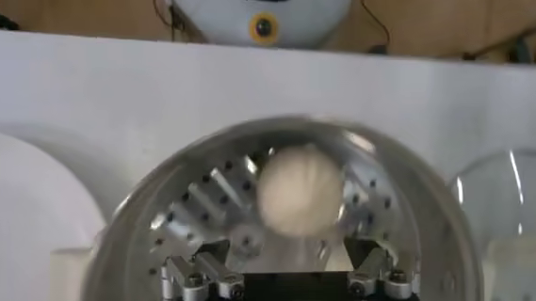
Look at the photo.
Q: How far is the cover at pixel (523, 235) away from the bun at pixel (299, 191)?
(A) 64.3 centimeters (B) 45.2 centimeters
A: B
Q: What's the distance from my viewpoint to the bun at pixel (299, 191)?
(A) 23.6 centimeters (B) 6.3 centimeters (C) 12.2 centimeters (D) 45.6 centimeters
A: A
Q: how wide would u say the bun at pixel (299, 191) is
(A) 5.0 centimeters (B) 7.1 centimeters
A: B
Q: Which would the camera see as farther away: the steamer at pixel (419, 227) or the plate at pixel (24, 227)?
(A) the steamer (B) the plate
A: B
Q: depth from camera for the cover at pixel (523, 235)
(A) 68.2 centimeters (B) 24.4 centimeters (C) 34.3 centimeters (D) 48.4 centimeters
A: D
